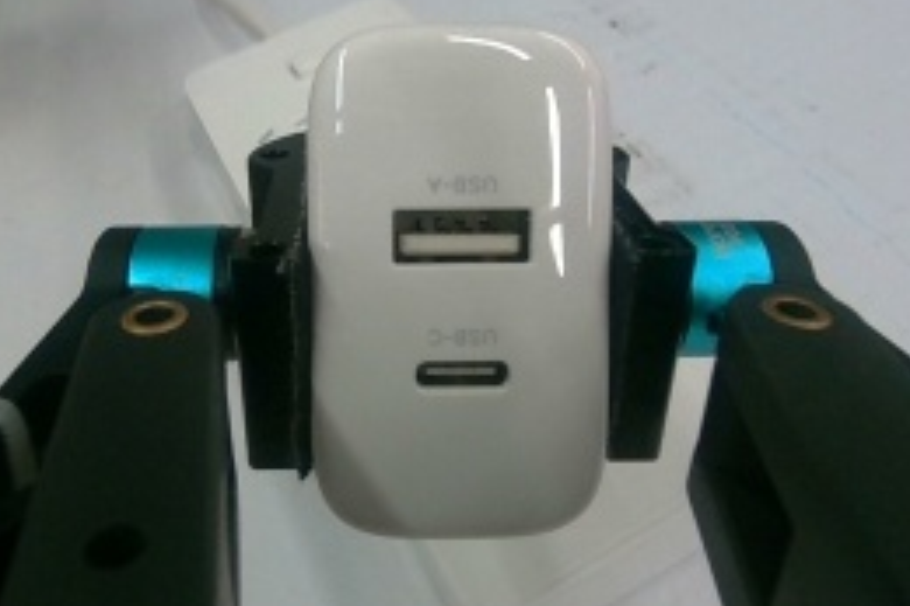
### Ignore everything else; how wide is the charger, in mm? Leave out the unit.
34

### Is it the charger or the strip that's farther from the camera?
strip

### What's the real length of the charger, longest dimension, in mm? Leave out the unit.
59

